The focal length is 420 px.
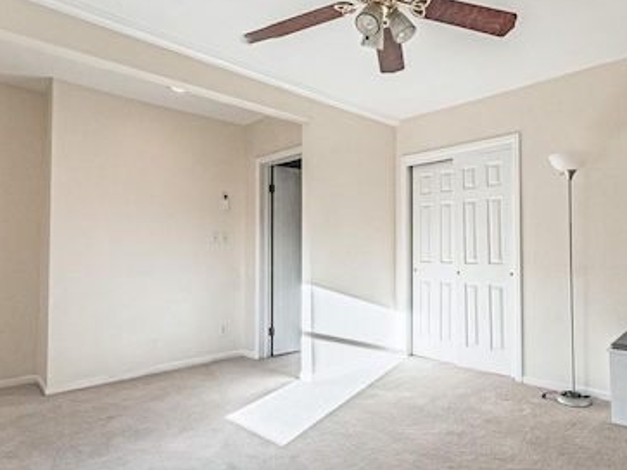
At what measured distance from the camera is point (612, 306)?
2848mm

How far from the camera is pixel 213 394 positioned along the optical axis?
3.56 m

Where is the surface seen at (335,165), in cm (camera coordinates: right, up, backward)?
(26, 66, -412)

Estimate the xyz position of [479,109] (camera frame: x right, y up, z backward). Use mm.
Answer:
(1599, 1186, -3872)

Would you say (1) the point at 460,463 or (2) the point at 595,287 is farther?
(2) the point at 595,287

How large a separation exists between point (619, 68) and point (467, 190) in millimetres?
1562

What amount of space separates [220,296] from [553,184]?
3578 mm

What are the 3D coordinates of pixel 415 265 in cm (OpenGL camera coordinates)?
(113, -34, -444)

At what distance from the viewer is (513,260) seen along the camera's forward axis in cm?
349

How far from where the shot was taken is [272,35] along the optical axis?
2318 mm

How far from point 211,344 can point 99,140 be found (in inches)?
88.2

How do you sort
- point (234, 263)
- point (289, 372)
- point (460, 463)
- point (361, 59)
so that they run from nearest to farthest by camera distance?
point (460, 463) → point (361, 59) → point (289, 372) → point (234, 263)

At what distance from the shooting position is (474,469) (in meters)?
2.05

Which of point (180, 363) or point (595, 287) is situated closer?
point (595, 287)

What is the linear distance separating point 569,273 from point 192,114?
13.1 ft

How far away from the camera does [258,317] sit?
4.78 metres

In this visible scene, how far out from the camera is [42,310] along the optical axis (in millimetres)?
4117

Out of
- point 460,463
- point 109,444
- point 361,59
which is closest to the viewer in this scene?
point 460,463

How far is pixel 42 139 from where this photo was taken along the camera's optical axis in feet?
14.4

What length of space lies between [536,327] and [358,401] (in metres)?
1.63

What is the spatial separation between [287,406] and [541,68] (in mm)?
3284

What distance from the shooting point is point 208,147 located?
16.0 ft
